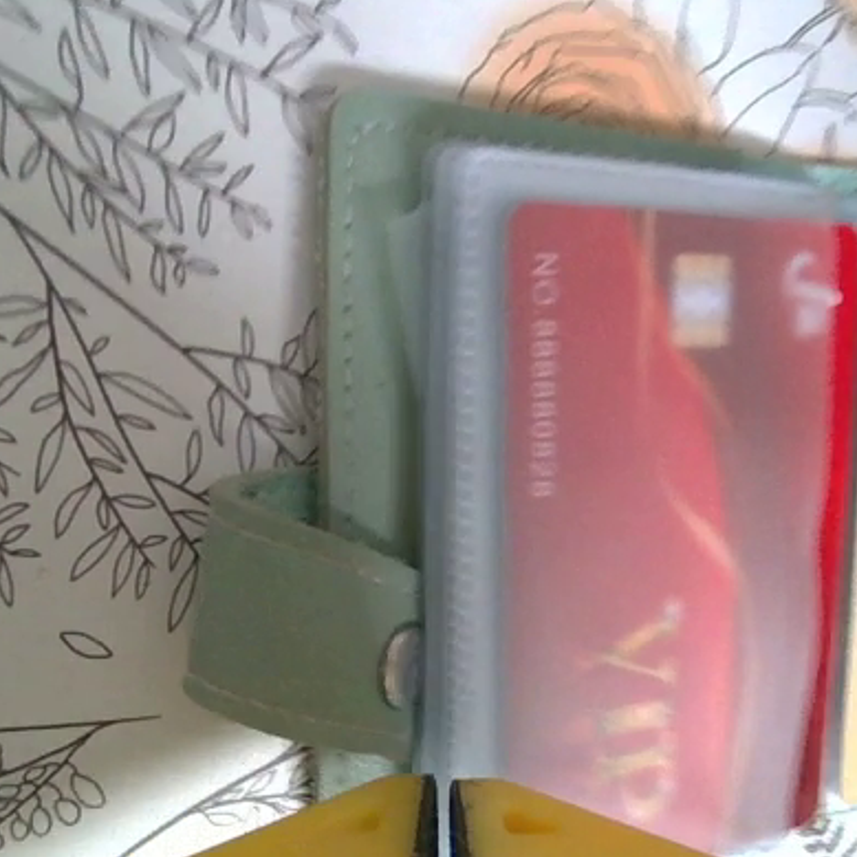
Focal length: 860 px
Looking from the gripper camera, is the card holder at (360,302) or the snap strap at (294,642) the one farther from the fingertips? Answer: The card holder.
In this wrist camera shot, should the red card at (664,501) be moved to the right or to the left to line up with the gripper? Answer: Left.
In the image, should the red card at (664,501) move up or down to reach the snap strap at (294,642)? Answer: Down.
